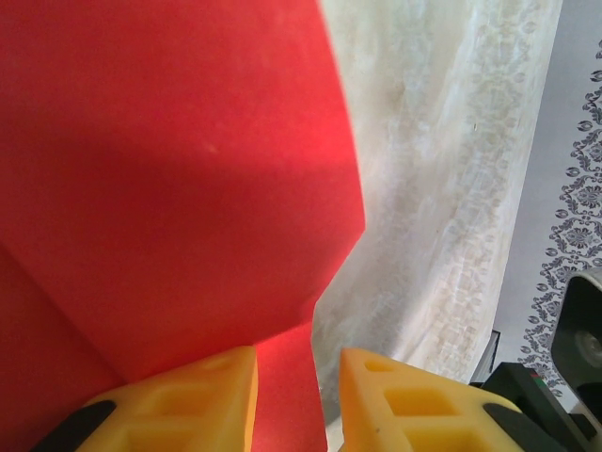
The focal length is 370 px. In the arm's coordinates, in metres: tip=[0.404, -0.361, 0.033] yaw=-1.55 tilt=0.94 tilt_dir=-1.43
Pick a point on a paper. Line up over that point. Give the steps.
Paper: at (170, 169)
Where the gripper would land: (274, 352)
Gap right in the image ≈ -0.022 m
Gap up in the image ≈ 0.051 m
Image right, in the arm's axes = (cos(yaw), sin(yaw)) = (cos(-1.55), sin(-1.55)) = (0.021, -1.000)
Image up, in the arm's axes = (-sin(yaw), cos(yaw)) = (1.000, 0.021)
Move = gap right · image right + gap up · image up = -0.022 · (0.021, -1.000) + 0.051 · (1.000, 0.021) = (0.051, 0.023) m
Target = tip + move = (0.404, -0.361) + (0.051, 0.023) = (0.455, -0.338) m
Length of the move = √(0.051² + 0.023²) = 0.056 m
Lined up before moving (within 0.02 m)? 0.056 ≥ 0.02, so no
